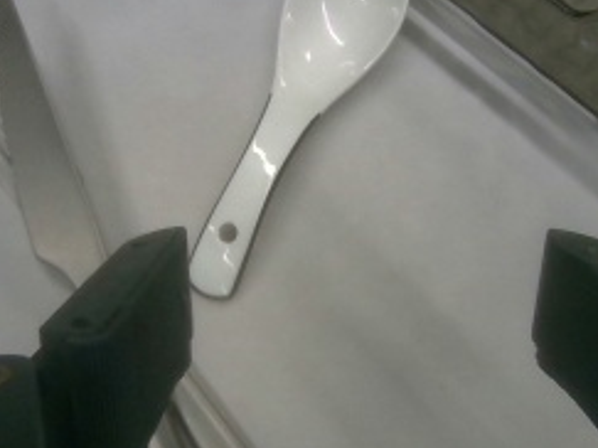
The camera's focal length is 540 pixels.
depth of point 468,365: 16.0 cm
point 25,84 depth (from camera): 17.6 cm
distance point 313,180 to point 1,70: 10.9 cm
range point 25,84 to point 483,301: 16.3 cm
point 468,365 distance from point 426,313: 2.0 cm
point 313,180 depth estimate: 18.2 cm
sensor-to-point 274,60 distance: 19.8 cm
